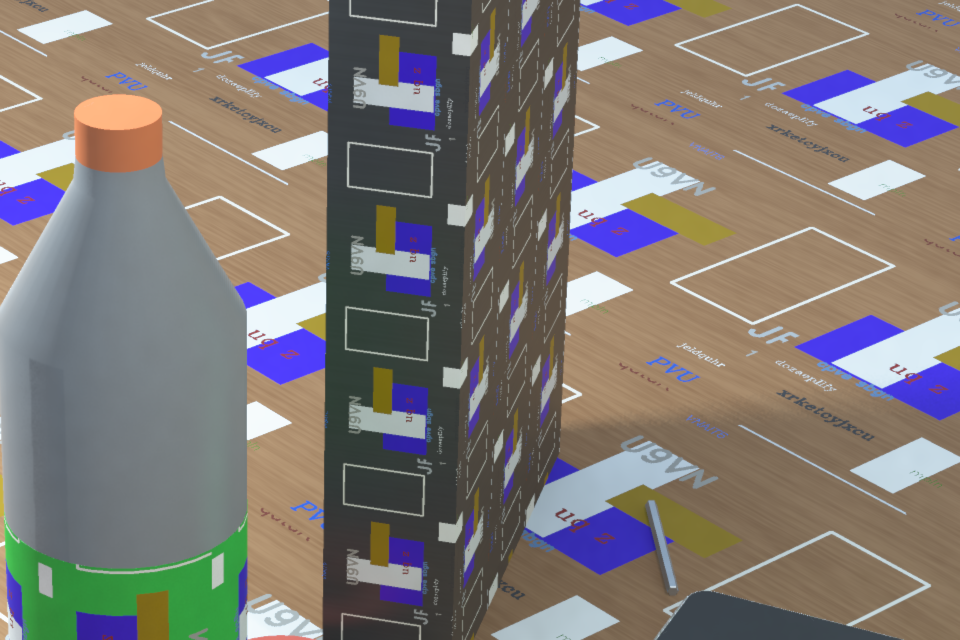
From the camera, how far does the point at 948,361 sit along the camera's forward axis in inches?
66.75

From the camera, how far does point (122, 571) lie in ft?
3.954

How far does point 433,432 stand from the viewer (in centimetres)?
136.7

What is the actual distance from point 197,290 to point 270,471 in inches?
15.89

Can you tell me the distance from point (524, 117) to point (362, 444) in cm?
15.2

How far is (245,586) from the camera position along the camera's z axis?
1253 mm

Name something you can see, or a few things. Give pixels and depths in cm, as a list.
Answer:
- bottle [124, 407]: 117.5 cm

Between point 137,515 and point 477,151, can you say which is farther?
point 477,151

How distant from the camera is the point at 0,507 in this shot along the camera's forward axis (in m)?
1.543

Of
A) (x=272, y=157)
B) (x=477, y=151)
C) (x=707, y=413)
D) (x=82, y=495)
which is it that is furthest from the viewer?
(x=272, y=157)

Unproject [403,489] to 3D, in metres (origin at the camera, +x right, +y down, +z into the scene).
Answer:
(-0.031, 0.068, 1.383)

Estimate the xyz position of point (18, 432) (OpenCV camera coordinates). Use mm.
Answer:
(-162, 39, 1198)

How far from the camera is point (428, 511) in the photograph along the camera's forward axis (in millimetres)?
1385

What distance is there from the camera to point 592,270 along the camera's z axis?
1774 millimetres

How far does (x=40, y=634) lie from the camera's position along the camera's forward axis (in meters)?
1.229

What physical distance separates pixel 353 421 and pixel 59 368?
0.224 metres

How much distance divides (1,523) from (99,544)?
0.340 m

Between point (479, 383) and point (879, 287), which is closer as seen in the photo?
point (479, 383)
